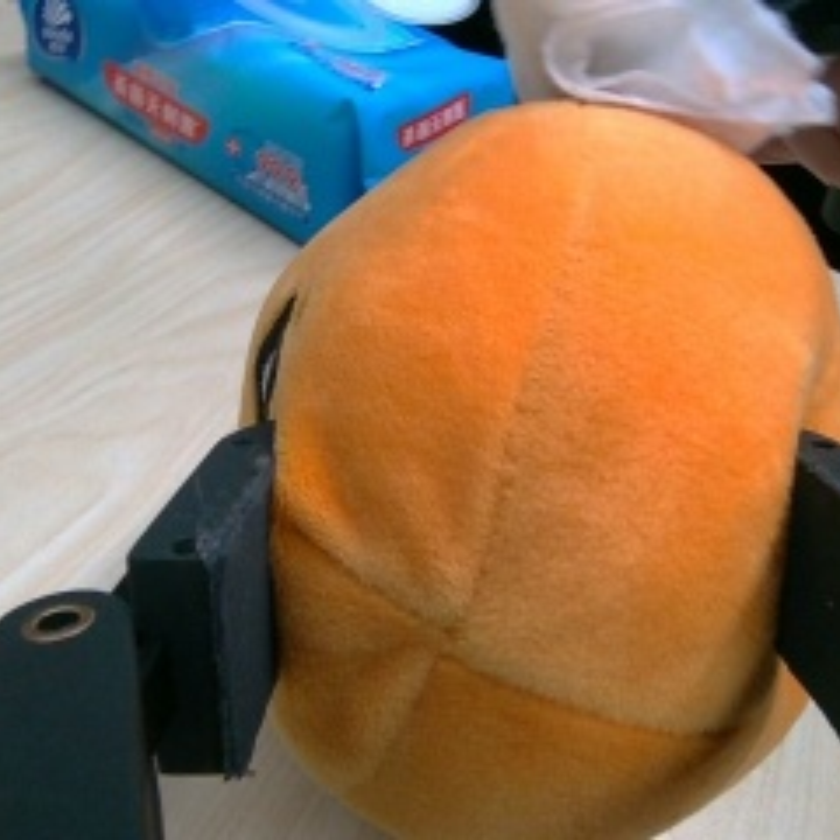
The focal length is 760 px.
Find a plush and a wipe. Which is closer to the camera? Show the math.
Plush: pixel (551, 355), depth ≈ 7.9 cm
Wipe: pixel (705, 61), depth ≈ 11.6 cm
Comparison: 7.9 < 11.6
Closer: plush
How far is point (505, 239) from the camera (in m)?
0.083
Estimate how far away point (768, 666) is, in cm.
8.8
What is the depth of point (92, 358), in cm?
22.6
